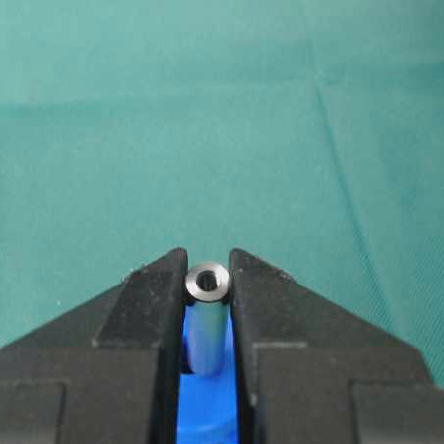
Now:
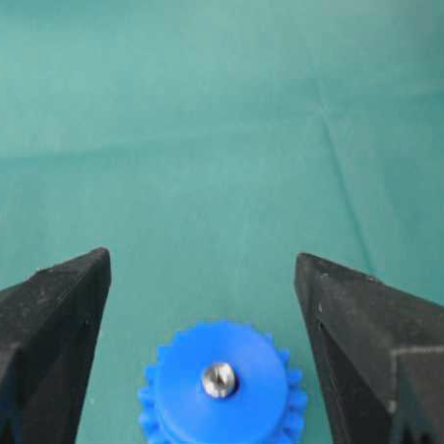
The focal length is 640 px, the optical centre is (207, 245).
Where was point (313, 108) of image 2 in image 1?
[305, 72]
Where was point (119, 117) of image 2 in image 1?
[94, 71]
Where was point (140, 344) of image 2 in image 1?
hidden
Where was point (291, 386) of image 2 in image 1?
hidden
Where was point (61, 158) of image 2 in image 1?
[27, 110]
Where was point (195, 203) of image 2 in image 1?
[172, 165]
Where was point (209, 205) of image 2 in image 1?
[187, 168]
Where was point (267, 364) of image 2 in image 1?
hidden
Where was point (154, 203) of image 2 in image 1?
[127, 163]
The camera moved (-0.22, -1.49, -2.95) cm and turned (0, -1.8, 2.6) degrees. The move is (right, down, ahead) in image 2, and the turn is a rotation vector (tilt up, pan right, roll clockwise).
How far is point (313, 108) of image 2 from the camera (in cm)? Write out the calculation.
In image 1: (305, 72)
Lens distortion: small
With the camera's turn undone = (305, 72) rotated by (0, 1.8, -2.6) degrees = (318, 66)
Shift in y = 66 - 108 = -42 px
Pixels from centre = 66 - 245 = -179 px
Depth = (focal length * move down - pixels from centre * move ahead) / shift = (640 * (-1.49) - (-179) * (-2.95)) / (-42) = (-953.6 - 528.05) / (-42) = -1481.65 / (-42) = 35.3 cm
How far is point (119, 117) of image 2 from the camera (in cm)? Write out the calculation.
In image 1: (94, 71)
Lens distortion: small
With the camera's turn undone = (94, 71) rotated by (0, 1.8, -2.6) degrees = (107, 77)
Shift in y = 77 - 117 = -40 px
Pixels from centre = 77 - 245 = -168 px
Depth = (focal length * move down - pixels from centre * move ahead) / shift = (640 * (-1.49) - (-168) * (-2.95)) / (-40) = (-953.6 - 495.6) / (-40) = -1449.2 / (-40) = 36.2 cm
